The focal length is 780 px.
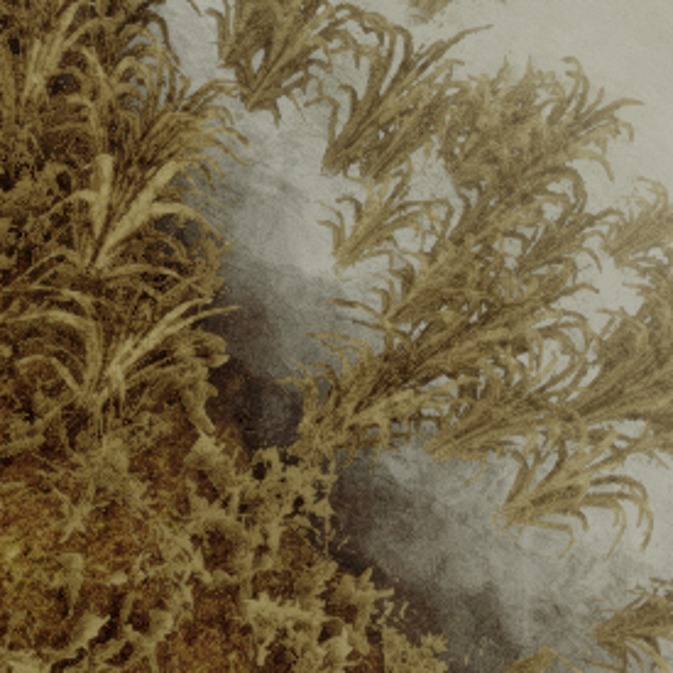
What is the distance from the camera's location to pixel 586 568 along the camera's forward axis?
6.09m

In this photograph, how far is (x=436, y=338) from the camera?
4.35 meters

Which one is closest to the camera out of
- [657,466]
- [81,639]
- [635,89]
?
[81,639]

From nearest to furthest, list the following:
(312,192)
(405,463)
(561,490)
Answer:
(561,490)
(405,463)
(312,192)

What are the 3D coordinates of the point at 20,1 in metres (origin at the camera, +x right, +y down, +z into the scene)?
(-2.13, -2.28, 5.05)

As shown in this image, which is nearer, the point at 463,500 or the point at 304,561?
the point at 304,561

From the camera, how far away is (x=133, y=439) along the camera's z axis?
14.6 feet

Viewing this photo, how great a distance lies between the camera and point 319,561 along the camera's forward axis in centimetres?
509

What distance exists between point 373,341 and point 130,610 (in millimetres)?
2388

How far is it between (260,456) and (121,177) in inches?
81.6

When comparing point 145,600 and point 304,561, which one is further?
point 304,561

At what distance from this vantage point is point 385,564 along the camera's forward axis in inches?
211

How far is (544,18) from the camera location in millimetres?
9205

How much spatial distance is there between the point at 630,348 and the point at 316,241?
8.35 ft

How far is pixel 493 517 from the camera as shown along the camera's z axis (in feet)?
19.3

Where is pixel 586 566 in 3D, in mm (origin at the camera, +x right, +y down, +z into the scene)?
(1843, 1602, 6092)

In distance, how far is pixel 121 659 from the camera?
179 inches

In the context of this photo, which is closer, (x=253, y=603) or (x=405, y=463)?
(x=253, y=603)

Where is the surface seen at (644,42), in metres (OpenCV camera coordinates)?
(4.24, -4.02, 9.95)

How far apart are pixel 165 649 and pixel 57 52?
10.9ft

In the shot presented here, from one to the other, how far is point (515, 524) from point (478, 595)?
1.73 ft

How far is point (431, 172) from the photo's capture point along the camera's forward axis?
706 cm

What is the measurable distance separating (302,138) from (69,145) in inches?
87.5
